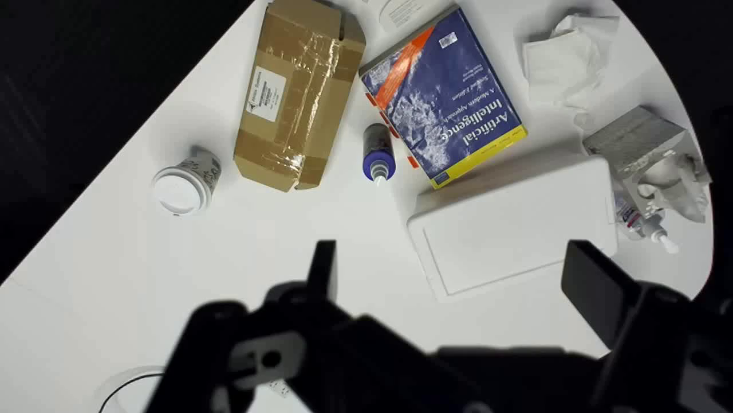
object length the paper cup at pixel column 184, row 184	12.0 cm
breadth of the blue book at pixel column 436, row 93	18.3 cm
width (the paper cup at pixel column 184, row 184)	8.1 cm
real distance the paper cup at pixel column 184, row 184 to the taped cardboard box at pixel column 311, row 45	29.0 cm
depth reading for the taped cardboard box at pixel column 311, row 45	62.4 cm
